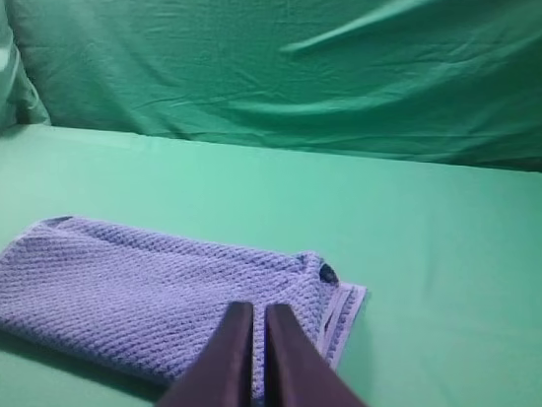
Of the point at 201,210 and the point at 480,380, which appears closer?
the point at 480,380

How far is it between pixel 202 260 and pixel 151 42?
52.8 centimetres

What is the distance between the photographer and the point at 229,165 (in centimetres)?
91.3

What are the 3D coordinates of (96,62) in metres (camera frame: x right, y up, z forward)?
(-0.317, 0.255, 1.087)

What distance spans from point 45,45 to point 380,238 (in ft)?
2.53

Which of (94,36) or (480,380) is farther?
(94,36)

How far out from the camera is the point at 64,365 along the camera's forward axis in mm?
541

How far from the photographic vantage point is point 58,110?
46.46 inches

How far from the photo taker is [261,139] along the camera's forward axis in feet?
3.35

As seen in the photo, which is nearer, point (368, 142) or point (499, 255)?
point (499, 255)

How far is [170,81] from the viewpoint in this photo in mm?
1039

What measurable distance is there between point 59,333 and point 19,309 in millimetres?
65

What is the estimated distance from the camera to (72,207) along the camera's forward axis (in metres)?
0.83

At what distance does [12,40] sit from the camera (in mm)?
1125

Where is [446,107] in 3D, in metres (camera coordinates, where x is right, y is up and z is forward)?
(0.250, 0.136, 0.877)

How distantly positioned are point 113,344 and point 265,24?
1.906ft

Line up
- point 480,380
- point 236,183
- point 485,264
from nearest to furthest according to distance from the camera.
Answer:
point 480,380, point 485,264, point 236,183

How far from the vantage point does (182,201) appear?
2.685 ft

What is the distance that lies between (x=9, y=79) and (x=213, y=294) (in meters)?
0.77

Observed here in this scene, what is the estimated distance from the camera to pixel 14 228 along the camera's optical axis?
0.79m

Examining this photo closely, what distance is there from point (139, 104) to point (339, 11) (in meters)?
0.41

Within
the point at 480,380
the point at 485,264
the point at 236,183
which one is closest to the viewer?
the point at 480,380

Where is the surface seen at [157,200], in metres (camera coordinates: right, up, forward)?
(-0.159, 0.004, 0.829)
